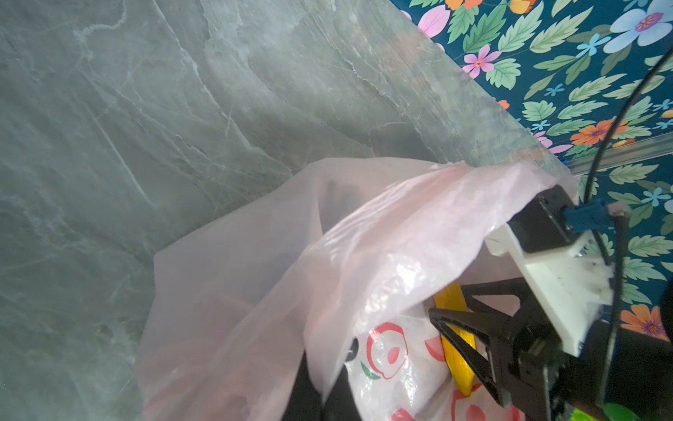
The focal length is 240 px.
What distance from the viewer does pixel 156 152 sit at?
0.501ft

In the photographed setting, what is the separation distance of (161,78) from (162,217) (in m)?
0.091

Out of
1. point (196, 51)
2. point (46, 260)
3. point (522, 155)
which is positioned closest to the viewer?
point (46, 260)

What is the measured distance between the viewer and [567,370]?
0.144 meters

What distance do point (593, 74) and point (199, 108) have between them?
2.121 ft

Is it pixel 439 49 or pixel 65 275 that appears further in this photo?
pixel 439 49

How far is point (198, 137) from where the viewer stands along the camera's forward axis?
16.7 centimetres

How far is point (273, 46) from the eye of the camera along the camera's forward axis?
0.700 feet

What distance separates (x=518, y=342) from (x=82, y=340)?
254mm

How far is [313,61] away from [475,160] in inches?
11.38

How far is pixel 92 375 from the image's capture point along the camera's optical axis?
120 millimetres

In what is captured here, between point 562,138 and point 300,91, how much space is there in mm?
694

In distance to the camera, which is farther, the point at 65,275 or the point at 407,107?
the point at 407,107

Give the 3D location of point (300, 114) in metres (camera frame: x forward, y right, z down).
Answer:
(0.214, -0.021, -0.084)

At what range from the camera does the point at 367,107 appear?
10.32 inches

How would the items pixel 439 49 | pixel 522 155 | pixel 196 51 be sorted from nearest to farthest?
pixel 196 51, pixel 439 49, pixel 522 155

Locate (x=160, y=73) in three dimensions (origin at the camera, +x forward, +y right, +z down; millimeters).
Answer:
(162, -113, -90)

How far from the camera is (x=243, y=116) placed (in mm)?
187

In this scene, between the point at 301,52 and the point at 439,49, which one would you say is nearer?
the point at 301,52

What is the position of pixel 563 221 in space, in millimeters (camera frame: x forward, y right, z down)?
(137, 141, 5)

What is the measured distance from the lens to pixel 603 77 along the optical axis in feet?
1.393

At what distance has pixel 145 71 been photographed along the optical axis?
6.22 inches

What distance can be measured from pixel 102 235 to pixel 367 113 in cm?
24.3
